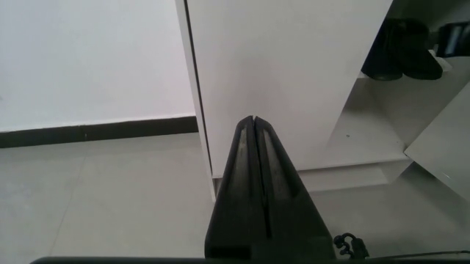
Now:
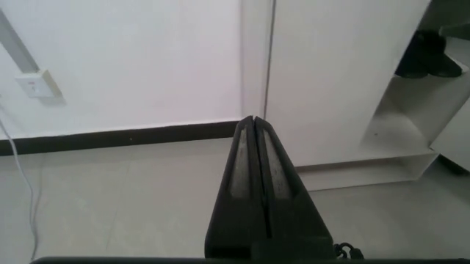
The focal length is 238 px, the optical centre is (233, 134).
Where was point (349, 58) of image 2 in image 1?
[294, 59]
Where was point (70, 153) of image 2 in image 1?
[21, 149]
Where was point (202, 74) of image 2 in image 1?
[152, 66]
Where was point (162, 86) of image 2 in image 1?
[109, 80]
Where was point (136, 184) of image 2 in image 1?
[88, 185]
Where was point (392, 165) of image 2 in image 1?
[368, 167]
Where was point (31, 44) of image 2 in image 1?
out of view
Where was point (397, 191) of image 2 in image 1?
[370, 196]
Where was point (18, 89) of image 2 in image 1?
out of view
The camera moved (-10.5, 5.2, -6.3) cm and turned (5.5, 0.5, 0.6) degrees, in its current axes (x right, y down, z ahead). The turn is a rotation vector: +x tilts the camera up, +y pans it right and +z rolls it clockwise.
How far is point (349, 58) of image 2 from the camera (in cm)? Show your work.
In image 1: (294, 59)
Lens distortion: small
With the camera's turn undone = (294, 59) rotated by (-5.5, -0.5, -0.6) degrees = (290, 83)
Disparity in x = 290 - 349 = -59 px
Pixels from centre = 290 - 233 = 57 px
Depth = (focal length * move right - pixels from centre * move ahead) / disparity = (238 * (-10.5) - 57 * (-6.3)) / (-59) = (-2499 - (-359.1)) / (-59) = -2139.9 / (-59) = 36.3 cm
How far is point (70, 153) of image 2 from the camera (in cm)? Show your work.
In image 1: (21, 149)
Lens distortion: small
With the camera's turn undone = (21, 149) rotated by (-5.5, -0.5, -0.6) degrees = (15, 175)
Disparity in x = 15 - 70 = -55 px
Pixels from centre = 15 - 233 = -218 px
Depth = (focal length * move right - pixels from centre * move ahead) / disparity = (238 * (-10.5) - (-218) * (-6.3)) / (-55) = (-2499 - 1373.4) / (-55) = -3872.4 / (-55) = 70.4 cm
